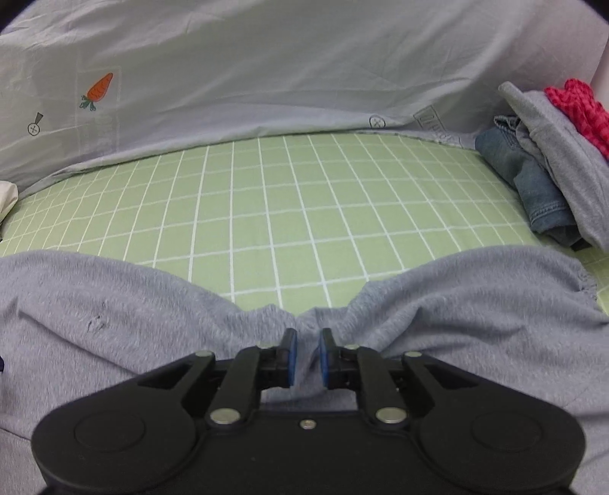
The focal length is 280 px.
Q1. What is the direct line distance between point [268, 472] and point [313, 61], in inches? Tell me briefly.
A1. 18 inches

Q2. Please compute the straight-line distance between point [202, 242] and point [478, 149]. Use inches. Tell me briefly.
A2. roughly 18 inches

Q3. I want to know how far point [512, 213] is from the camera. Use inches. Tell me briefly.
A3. The depth is 13 inches.

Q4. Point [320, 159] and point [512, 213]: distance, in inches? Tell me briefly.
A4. Somewhere around 11 inches.

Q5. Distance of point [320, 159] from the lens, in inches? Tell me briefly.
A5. 14 inches.

